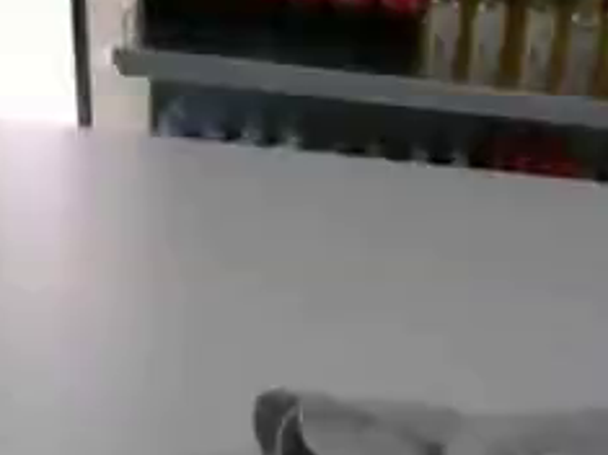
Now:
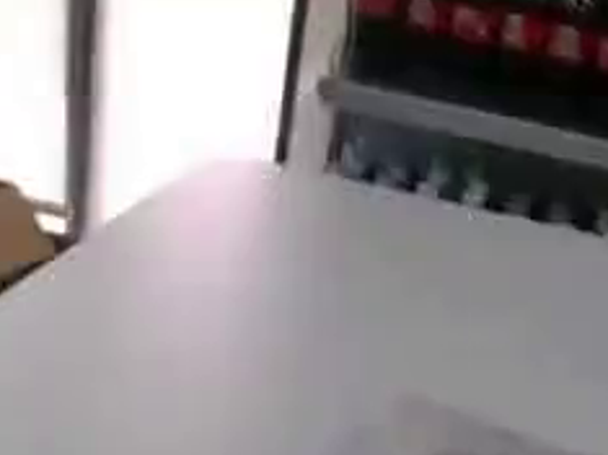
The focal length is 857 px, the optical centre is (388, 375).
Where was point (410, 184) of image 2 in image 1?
[227, 139]
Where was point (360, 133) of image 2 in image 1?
[176, 100]
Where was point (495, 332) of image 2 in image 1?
[175, 237]
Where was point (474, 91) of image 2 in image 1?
[270, 45]
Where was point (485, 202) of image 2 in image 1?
[301, 154]
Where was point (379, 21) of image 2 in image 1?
out of view
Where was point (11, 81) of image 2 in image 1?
out of view
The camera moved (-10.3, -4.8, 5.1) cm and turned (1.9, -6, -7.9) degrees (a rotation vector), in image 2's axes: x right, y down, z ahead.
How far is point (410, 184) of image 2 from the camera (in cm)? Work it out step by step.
In image 1: (227, 139)
Lens distortion: small
Without the rotation = (227, 139) rotated by (-1.9, 6, 7.9) degrees = (350, 159)
Shift in x = 350 - 410 = -60 px
Pixels from centre = 350 - 388 = -38 px
Depth = (focal length * move right - pixels from centre * move ahead) / shift = (857 * (-10.3) - (-38) * 5.1) / (-60) = (-8827.1 - (-193.8)) / (-60) = -8633.3 / (-60) = 143.9 cm
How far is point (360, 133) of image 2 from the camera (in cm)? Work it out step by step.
In image 1: (176, 100)
Lens distortion: small
Without the rotation = (176, 100) rotated by (-1.9, 6, 7.9) degrees = (307, 116)
Shift in x = 307 - 360 = -53 px
Pixels from centre = 307 - 388 = -81 px
Depth = (focal length * move right - pixels from centre * move ahead) / shift = (857 * (-10.3) - (-81) * 5.1) / (-53) = (-8827.1 - (-413.1)) / (-53) = -8414 / (-53) = 158.8 cm
